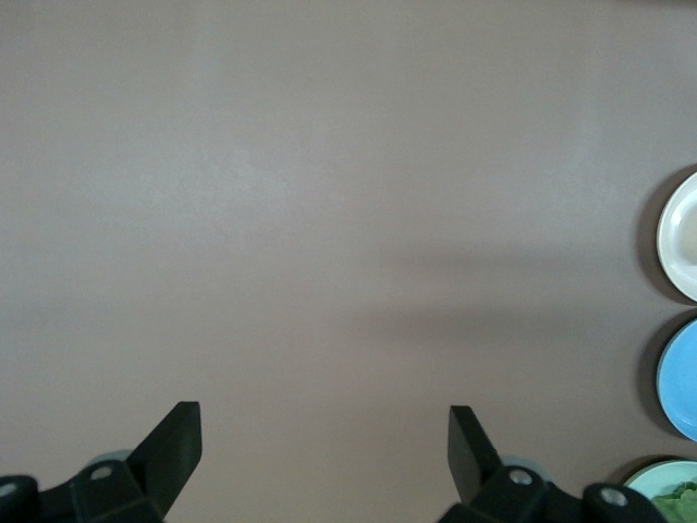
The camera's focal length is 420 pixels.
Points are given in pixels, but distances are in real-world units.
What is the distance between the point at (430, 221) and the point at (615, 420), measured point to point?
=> I'd say 393 mm.
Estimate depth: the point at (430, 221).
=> Looks like 574 mm.
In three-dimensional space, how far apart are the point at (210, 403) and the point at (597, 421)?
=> Around 554 mm, point to point.
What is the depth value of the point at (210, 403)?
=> That's 597 mm.
